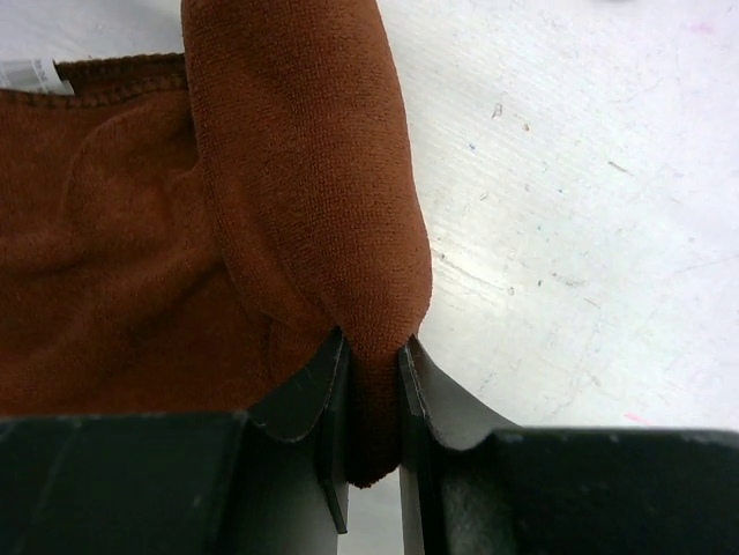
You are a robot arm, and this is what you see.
Is the spot at pixel <639, 385> nearer the camera than the spot at pixel <144, 380>, or is it the reverse?
A. the spot at pixel <639, 385> B. the spot at pixel <144, 380>
B. the spot at pixel <144, 380>
Depth-wise, which is further back, the spot at pixel <595, 291> or the spot at pixel <194, 405>?
A. the spot at pixel <194, 405> B. the spot at pixel <595, 291>
B. the spot at pixel <595, 291>
Can you tell how far the spot at pixel <547, 318> is from the camera?
A. 20 cm B. 88 cm C. 42 cm D. 183 cm
A. 20 cm
For the spot at pixel <142, 68> and the spot at pixel <575, 202>, which is farther from the camera?
A. the spot at pixel <575, 202> B. the spot at pixel <142, 68>
A. the spot at pixel <575, 202>
what is distance between the spot at pixel <144, 380> and the spot at pixel <595, 291>
A. 28 cm B. 40 cm C. 13 cm D. 19 cm
D. 19 cm
